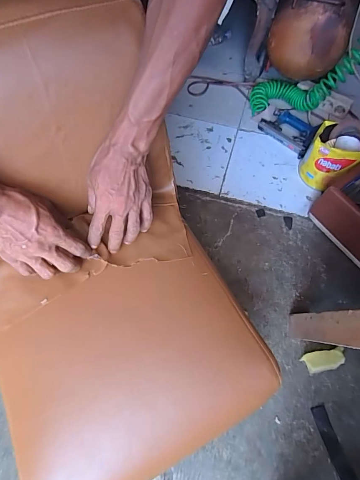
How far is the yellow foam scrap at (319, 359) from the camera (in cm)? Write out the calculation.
Opposite edges: (299, 359), (343, 350)
Actual size ~ 10.2 cm
Size in the image = sqrt((343 - 299)**2 + (359 - 350)**2) = 45 px
Focal length ~ 300 px
Distance = focal length * actual size / size in the image = 300 * 10.2 / 45 = 68.0 cm
